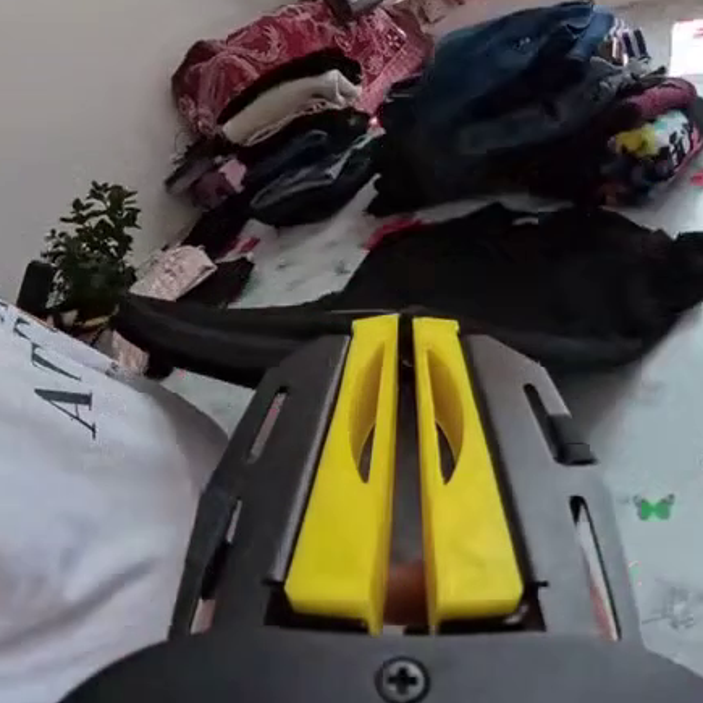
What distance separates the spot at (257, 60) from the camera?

approx. 182.9 cm

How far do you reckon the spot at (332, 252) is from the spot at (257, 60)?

approx. 126.8 cm

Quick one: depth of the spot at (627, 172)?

approx. 69.9 cm

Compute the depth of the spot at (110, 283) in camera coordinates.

approx. 151.1 cm

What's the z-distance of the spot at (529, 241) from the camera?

approx. 81.3 cm

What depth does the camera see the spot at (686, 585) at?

approx. 34.3 cm

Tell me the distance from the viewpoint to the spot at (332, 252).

approx. 126.4 cm

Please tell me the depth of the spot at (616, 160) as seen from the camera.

approx. 70.4 cm

